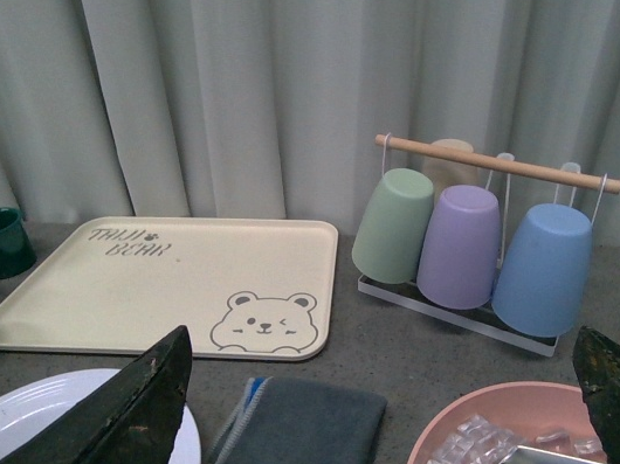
How far do you reckon the spot at column 281, row 250 is from the spot at column 229, row 171?
Options: 6 cm | 13 cm
13 cm

Where along the depth axis is the spot at column 564, row 307, counting from the camera?
Options: 40 cm | 24 cm | 14 cm | 67 cm
40 cm

Along the viewing direction, how far away is the spot at column 66, row 133?
Options: 66 cm | 101 cm
66 cm

What is the distance between the camera and the spot at column 229, row 171?
Options: 38 cm | 65 cm
65 cm

